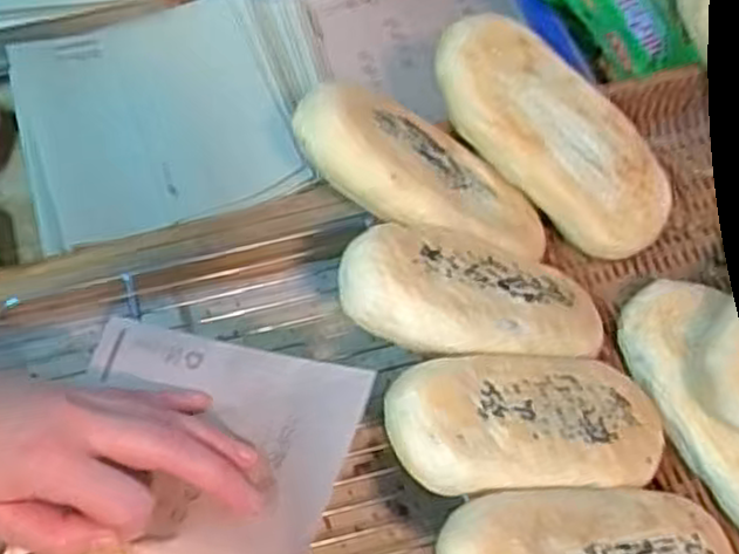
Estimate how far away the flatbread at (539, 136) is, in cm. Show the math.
Edges: (445, 30), (658, 238)
Physical size ≈ 15.8 cm
Size in pixels = √((658 - 445)² + (238 - 30)²) = 298 px
Focal length ≈ 850 px
Distance = focal length × physical size / size in pixels = 850 × 15.8 / 298 = 45.1 cm
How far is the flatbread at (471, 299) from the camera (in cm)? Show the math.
Edges: (337, 278), (601, 319)
Physical size ≈ 12.8 cm
Size in pixels = √((601 - 337)² + (319 - 278)²) = 267 px
Distance = focal length × physical size / size in pixels = 850 × 12.8 / 267 = 40.7 cm
